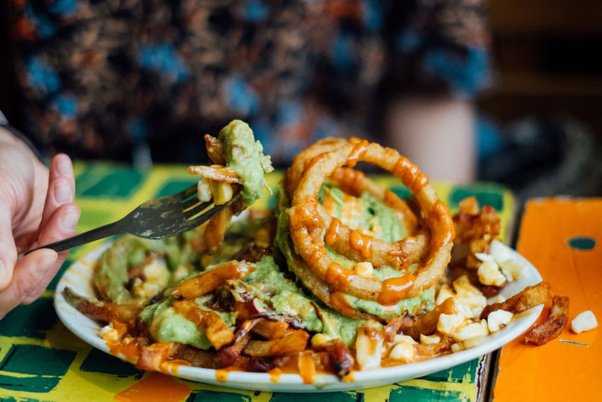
Q: What's your best estimate of how long the white plate is, in millimeters?
A: 237 mm
Q: Determine the physical width of the onion ring at <314, 228>. (Unit: millimeters)
A: 93 mm
Q: how wide would u say the metal fork is
(Unit: millimeters)
A: 22 mm
Q: The crispy french fry at <212, 279> less wide than 26 mm? Answer yes or no.
A: yes
Q: Find the depth of the white plate. (Unit: millimeters)
A: 456 mm
